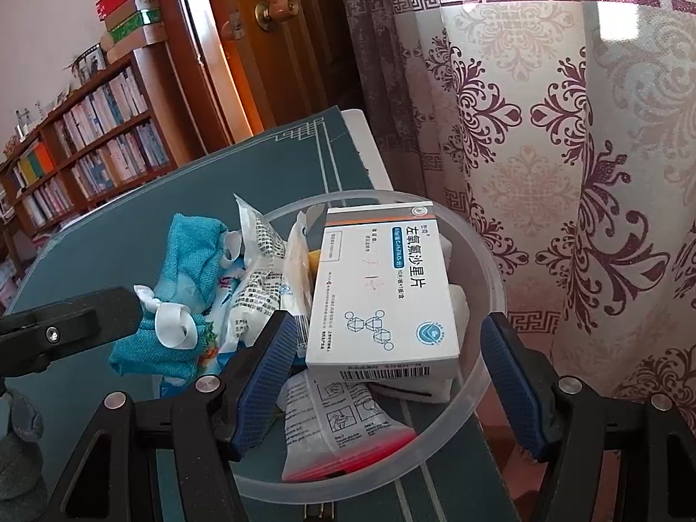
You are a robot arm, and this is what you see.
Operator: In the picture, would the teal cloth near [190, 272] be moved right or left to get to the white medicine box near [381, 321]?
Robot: right
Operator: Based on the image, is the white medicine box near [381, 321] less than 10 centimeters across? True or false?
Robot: true
